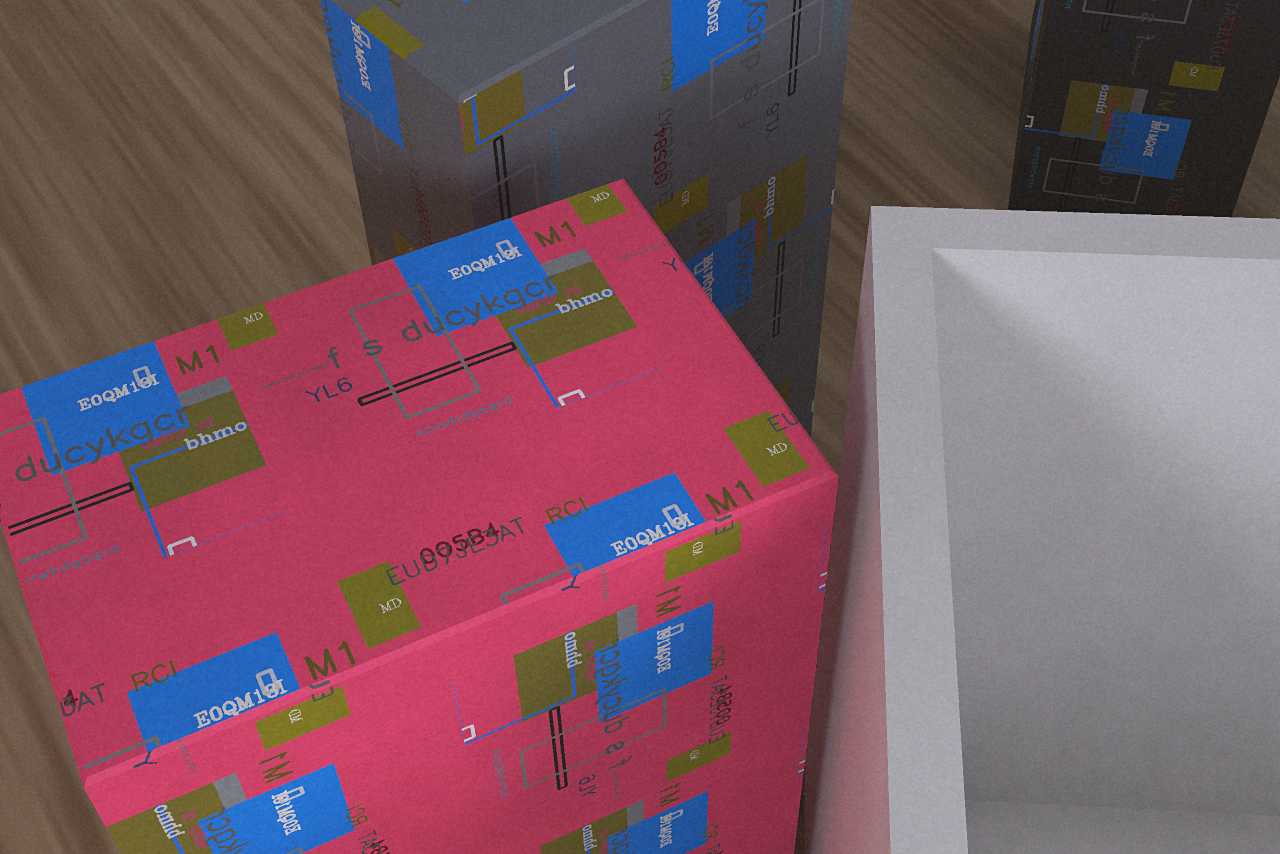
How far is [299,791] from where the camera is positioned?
22.5cm

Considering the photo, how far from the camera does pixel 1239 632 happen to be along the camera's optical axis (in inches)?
12.50

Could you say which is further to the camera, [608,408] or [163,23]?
[163,23]

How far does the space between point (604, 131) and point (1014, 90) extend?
0.264 meters

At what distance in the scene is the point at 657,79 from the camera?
30.3 cm

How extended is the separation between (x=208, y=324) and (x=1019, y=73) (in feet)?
1.153

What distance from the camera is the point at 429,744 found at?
0.761ft

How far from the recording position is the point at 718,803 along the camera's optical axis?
288 mm

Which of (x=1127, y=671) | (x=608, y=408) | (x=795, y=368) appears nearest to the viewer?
(x=608, y=408)

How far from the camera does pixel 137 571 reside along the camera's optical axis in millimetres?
222

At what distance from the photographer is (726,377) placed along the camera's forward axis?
0.241m

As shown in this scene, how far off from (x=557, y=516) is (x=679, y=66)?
0.111 metres

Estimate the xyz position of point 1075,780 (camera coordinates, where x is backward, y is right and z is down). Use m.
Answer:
(-0.364, 0.093, 0.075)

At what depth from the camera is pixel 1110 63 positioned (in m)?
0.447

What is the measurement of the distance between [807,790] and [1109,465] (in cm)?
11.9

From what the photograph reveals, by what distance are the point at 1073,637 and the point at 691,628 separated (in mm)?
110

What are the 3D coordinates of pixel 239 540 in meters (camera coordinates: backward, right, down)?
(-0.225, -0.053, 0.015)

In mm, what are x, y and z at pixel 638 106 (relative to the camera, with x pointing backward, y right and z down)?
(-304, 0, -57)

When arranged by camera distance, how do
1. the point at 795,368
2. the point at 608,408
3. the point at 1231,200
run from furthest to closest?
the point at 1231,200 → the point at 795,368 → the point at 608,408

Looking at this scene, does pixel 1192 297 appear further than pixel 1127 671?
No

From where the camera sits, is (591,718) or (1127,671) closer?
(591,718)

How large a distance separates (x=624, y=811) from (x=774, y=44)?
5.66 inches

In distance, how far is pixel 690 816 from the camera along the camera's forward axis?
287mm
